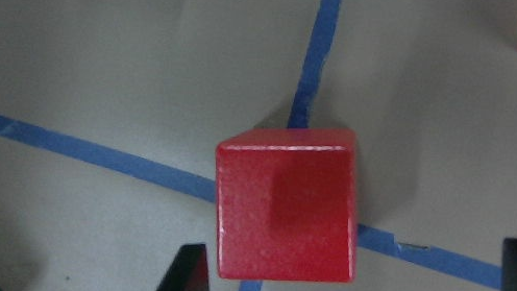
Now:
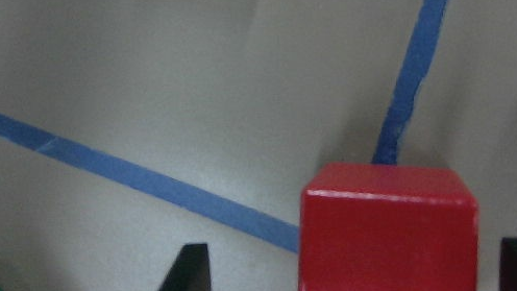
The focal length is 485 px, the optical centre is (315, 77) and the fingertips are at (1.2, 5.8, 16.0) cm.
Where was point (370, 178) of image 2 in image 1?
[273, 135]
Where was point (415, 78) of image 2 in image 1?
[319, 56]
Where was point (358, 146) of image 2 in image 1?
[275, 115]
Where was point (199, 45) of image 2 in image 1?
[137, 35]
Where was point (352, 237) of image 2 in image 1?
[256, 180]
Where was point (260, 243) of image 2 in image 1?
[197, 201]
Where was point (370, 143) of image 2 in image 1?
[285, 112]
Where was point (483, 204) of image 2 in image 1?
[376, 157]
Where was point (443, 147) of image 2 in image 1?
[344, 113]
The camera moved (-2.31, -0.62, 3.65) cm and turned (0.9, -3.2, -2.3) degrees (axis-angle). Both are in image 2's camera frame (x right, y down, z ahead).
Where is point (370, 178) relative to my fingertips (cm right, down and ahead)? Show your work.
Match in image 1: (273, 135)
Lens distortion: small
Corrected for the turn = (273, 135) rotated by (-0.9, 3.2, 2.3) degrees = (298, 141)
Parallax in x = 298 - 370 = -72 px
Pixels from centre = 298 - 315 = -17 px
Depth = (focal length · move right - pixels from centre · move ahead) / parallax = (485 · (-2.31) - (-17) · 3.65) / (-72) = (-1120.35 - (-62.05)) / (-72) = -1058.3 / (-72) = 14.7 cm
Right of the camera = (x - centre x) · depth / focal length = (370 - 315) · 14.7 / 485 = 1.7 cm
Down from the camera = (y - centre y) · depth / focal length = (178 - 77) · 14.7 / 485 = 3.1 cm
From the fingertips = (right, down, depth) - fingertips = (1.7, 3.1, 14.7) - (1.2, 5.8, 16.0) = (0.5, -2.7, -1.3) cm
Would the fingertips close on that exact spot? no
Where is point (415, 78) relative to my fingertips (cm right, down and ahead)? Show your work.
Match in image 1: (319, 56)
Lens distortion: small
Corrected for the turn = (319, 56) rotated by (-0.9, 3.2, 2.3) degrees = (347, 64)
Parallax in x = 347 - 415 = -68 px
Pixels from centre = 347 - 315 = 32 px
Depth = (focal length · move right - pixels from centre · move ahead) / parallax = (485 · (-2.31) - 32 · 3.65) / (-68) = (-1120.35 - 116.8) / (-68) = -1237.15 / (-68) = 18.2 cm
Right of the camera = (x - centre x) · depth / focal length = (415 - 315) · 18.2 / 485 = 3.8 cm
Down from the camera = (y - centre y) · depth / focal length = (78 - 77) · 18.2 / 485 = 0.0 cm
From the fingertips = (right, down, depth) - fingertips = (3.8, 0.0, 18.2) - (1.2, 5.8, 16.0) = (2.6, -5.8, 2.2) cm
Would the fingertips close on that exact spot? no
